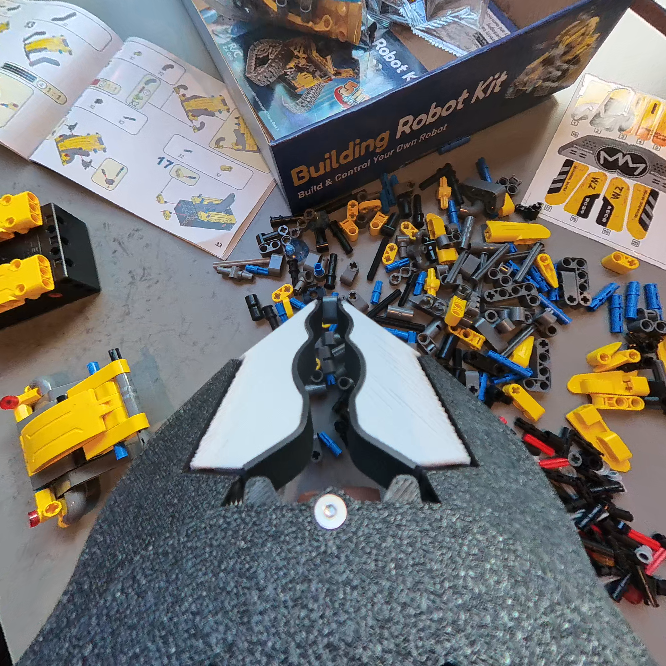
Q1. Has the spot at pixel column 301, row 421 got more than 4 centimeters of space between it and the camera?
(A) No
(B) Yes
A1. (B)

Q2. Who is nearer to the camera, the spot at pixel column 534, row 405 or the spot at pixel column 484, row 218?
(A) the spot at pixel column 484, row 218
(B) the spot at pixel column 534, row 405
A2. (B)

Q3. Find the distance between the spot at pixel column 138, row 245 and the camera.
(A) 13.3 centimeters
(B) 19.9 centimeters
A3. (B)

